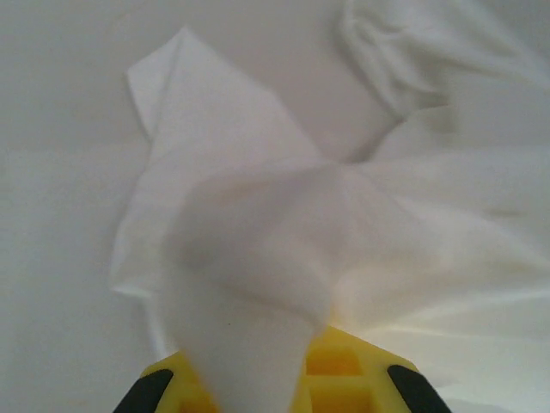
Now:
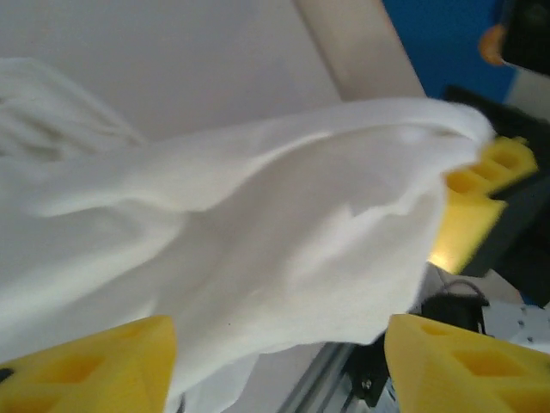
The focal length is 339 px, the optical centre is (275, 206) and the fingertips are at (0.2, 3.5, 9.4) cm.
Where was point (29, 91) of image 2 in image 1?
[422, 21]
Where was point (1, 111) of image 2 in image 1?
[390, 42]
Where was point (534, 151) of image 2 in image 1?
out of view
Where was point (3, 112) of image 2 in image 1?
[389, 44]
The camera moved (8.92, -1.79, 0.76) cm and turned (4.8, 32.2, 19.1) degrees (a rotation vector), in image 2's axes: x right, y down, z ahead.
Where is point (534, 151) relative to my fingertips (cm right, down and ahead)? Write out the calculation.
Same point in image 1: out of view, so can't triangulate
Estimated depth ≈ 13.0 cm
Right of the camera ≈ 10.1 cm
Down from the camera ≈ -2.1 cm
Offset = (right, down, depth) - fingertips = (10.1, -2.1, 13.0) - (0.2, 3.5, 9.4) = (9.9, -5.6, 3.6) cm
Between the fingers? no
